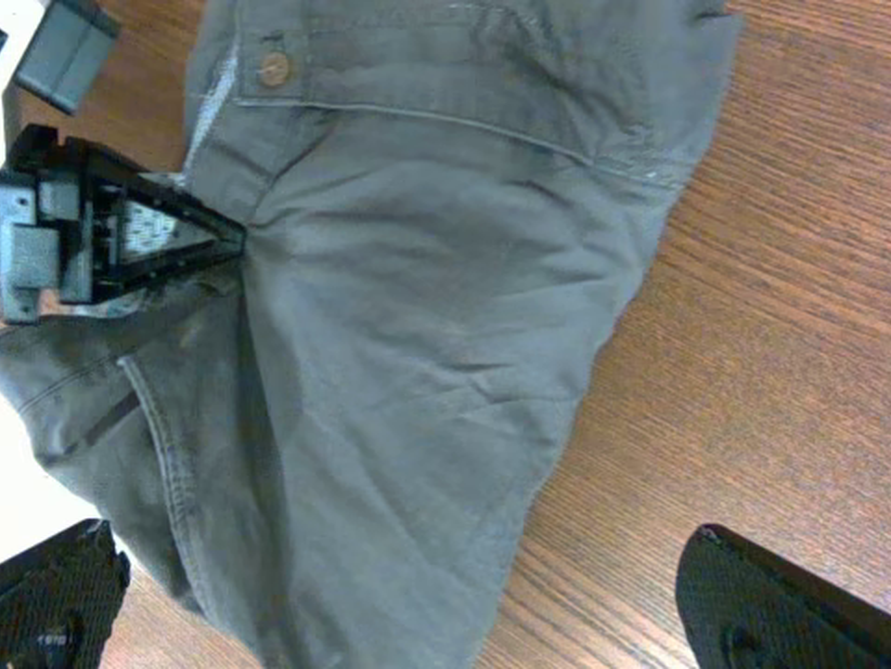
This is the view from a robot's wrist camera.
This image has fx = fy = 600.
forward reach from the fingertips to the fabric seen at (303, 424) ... 17.6 centimeters
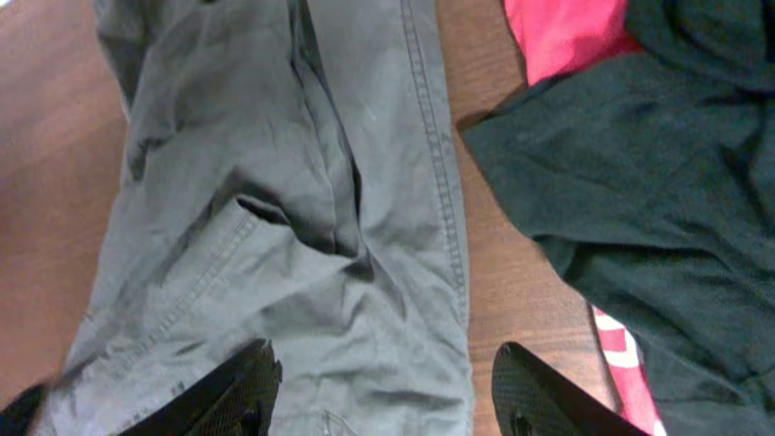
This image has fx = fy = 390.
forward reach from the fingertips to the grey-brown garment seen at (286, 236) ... 15.7 centimeters
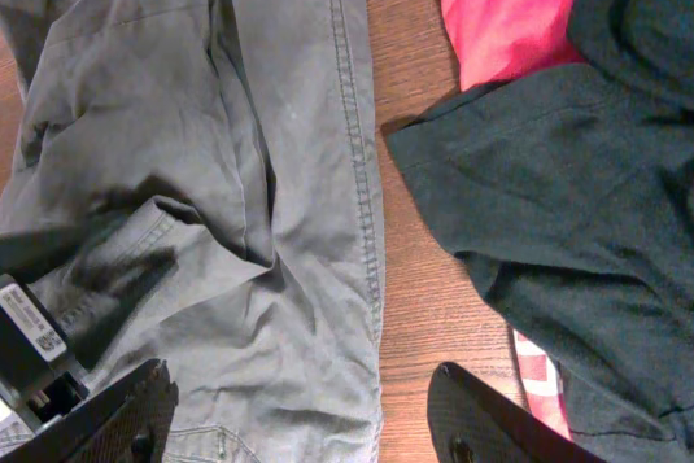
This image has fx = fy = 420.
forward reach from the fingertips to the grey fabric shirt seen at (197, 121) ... 18.8 centimeters
